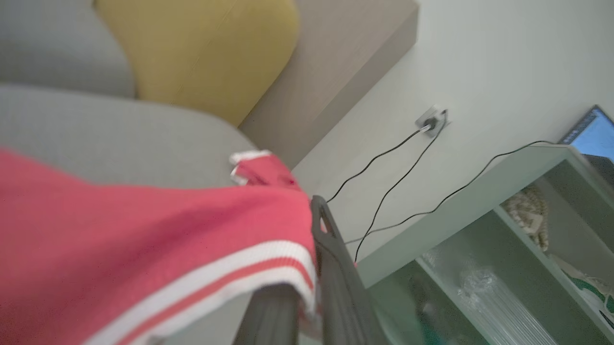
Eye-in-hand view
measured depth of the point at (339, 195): 1008 mm
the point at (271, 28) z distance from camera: 565 mm
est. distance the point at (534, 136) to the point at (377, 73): 546 mm
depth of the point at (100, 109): 314 mm
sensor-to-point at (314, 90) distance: 741 mm
